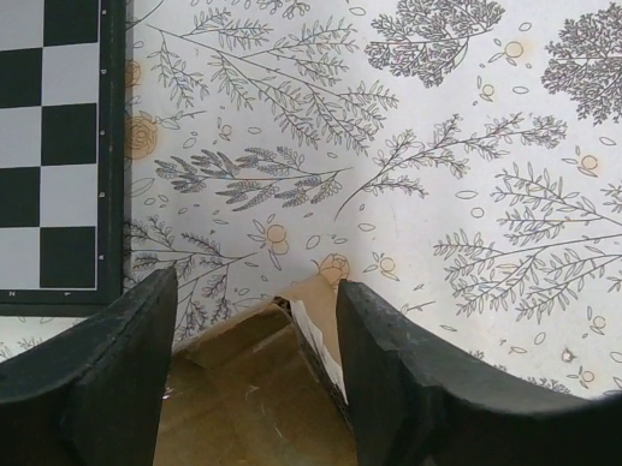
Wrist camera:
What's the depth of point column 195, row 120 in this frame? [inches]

About 11.9 inches from the camera.

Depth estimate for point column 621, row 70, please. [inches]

It's roughly 11.1 inches from the lens.

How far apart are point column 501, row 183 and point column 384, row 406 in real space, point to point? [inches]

Best guess: 8.7 inches.

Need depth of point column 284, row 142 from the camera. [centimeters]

Close to 29.6 centimeters.

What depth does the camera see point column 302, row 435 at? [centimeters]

15.9 centimeters, roughly.

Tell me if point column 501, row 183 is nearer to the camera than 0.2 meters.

no

